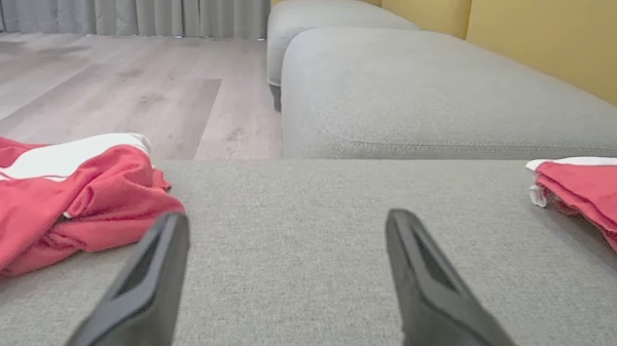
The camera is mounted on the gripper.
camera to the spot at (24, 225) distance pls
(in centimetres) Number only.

29.4

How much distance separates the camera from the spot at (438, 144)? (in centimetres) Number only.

70.9

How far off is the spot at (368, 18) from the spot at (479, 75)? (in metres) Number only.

1.148

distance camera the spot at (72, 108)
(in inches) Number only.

74.6

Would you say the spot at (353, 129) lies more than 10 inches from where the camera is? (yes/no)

Yes

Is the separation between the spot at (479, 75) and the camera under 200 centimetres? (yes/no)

Yes

